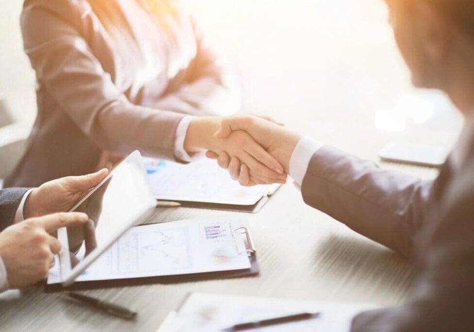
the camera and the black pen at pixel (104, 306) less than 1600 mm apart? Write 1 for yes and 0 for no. 1
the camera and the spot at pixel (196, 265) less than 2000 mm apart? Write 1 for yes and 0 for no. 1
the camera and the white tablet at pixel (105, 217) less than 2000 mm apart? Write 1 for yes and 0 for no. 1
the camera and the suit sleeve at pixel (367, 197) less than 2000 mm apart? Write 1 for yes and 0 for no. 1
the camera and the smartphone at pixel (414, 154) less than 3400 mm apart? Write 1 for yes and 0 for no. 1
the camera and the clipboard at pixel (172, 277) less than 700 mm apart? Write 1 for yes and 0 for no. 0
